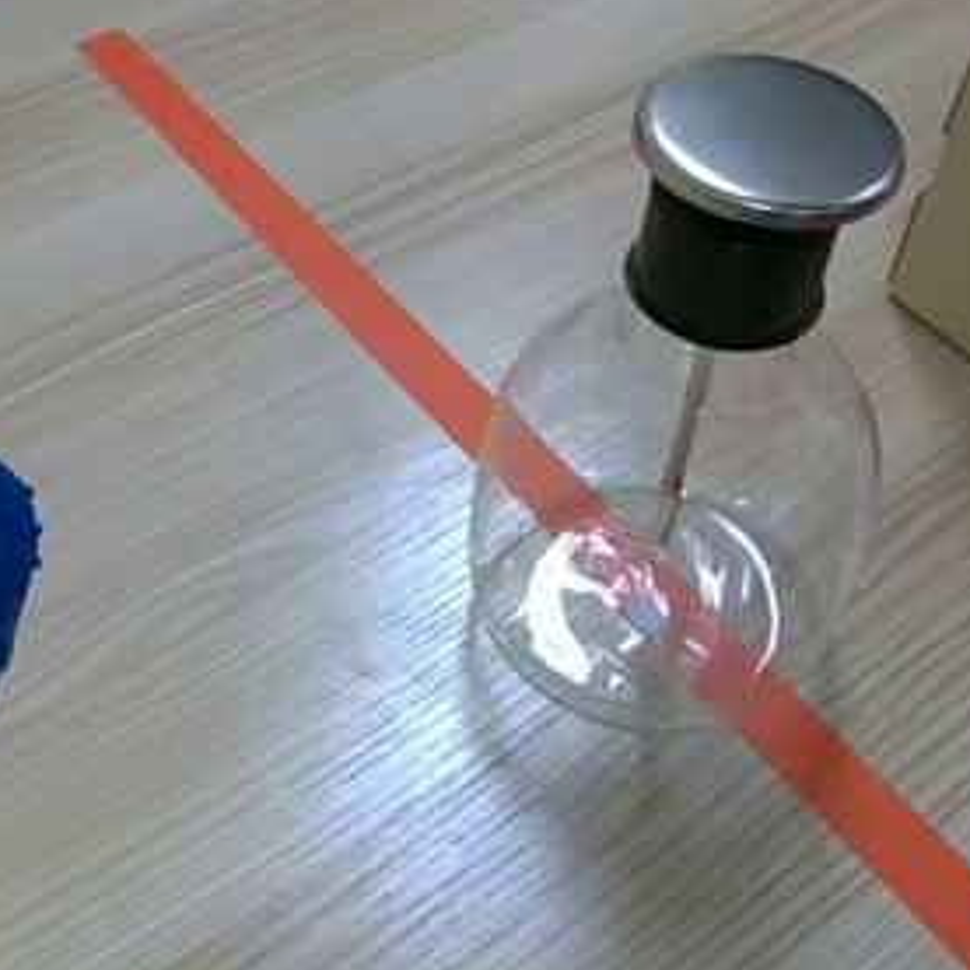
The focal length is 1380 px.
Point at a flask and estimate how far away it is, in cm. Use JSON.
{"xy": [709, 421], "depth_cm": 28.1}
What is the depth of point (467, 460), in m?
0.393
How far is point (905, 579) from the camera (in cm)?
37.3
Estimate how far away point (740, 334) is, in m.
0.265
